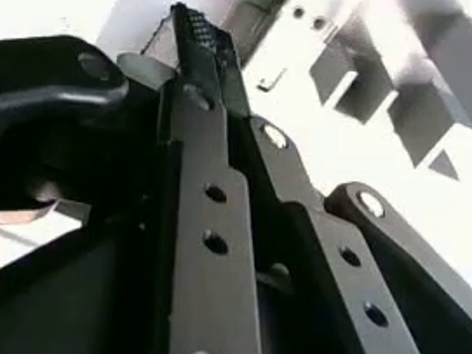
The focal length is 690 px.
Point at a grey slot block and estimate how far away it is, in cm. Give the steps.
Location: (335, 72)
Edges: (319, 95), (348, 51)
Span in pixels = √((348 − 319)² + (95 − 51)²) = 53 px
Physical span ≈ 2.8 cm
Depth = focal length × physical span / span in pixels = 690 × 2.8 / 53 = 36.5 cm
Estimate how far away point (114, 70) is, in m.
0.119
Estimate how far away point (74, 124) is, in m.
0.113
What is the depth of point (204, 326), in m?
0.071
